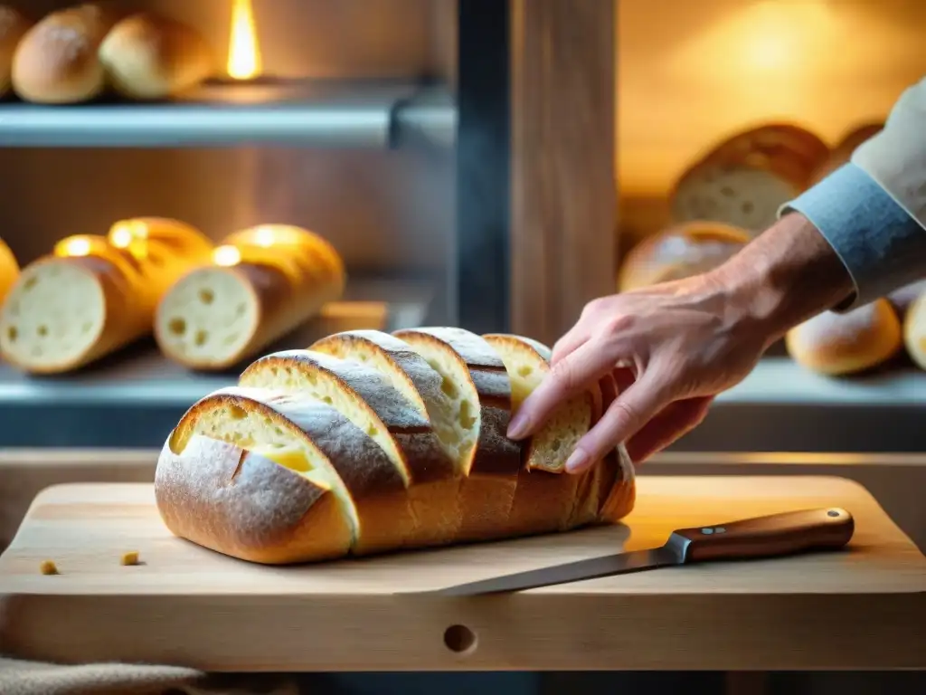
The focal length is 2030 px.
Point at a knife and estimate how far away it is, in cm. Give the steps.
Position in the image: (693, 551)
Edge pixels: (426, 592), (852, 522)
Size in the image = sqrt((852 - 426)^2 + (592 - 522)^2) = 432 px
Actual size: about 23.5 cm
Depth = focal length * actual size / size in the image = 2030 * 23.5 / 432 = 110.4 cm
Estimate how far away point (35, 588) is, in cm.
105.2
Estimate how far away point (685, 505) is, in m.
1.21
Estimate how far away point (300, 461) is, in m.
1.10
